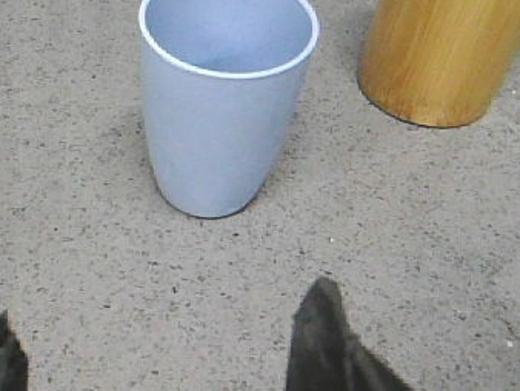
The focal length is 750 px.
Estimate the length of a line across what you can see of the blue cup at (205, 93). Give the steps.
Physical size: about 6.8 cm
Edge pixels: (145, 97), (300, 88)
Size in pixels = sqrt((300 - 145)^2 + (97 - 88)^2) = 155 px
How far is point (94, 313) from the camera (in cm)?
34.9
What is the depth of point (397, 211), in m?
0.401
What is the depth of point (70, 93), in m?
0.451
